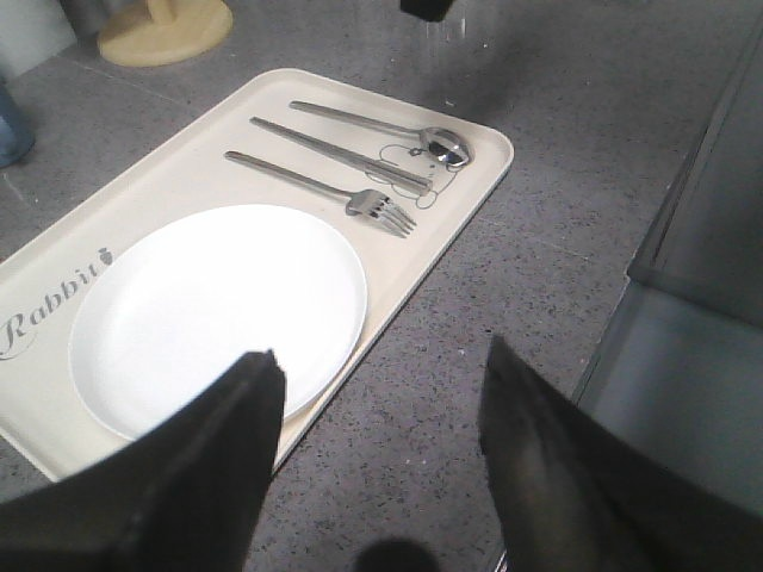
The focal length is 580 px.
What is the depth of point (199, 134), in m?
0.519
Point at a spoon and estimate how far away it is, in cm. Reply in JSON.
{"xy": [444, 145], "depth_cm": 47.3}
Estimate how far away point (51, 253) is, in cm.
43.6
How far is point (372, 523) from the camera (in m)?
0.294
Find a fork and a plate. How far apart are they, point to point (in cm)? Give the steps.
Fork: pixel (370, 203), depth ≈ 44.0 cm
Plate: pixel (227, 283), depth ≈ 39.9 cm
Difference in the image plane ≈ 11.3 cm
Depth difference = 44.0 - 39.9 = 4.1 cm
Straight-line distance = √(difference in the image plane² + depth difference²) = √(11.3² + 4.1²) = 12.0 cm
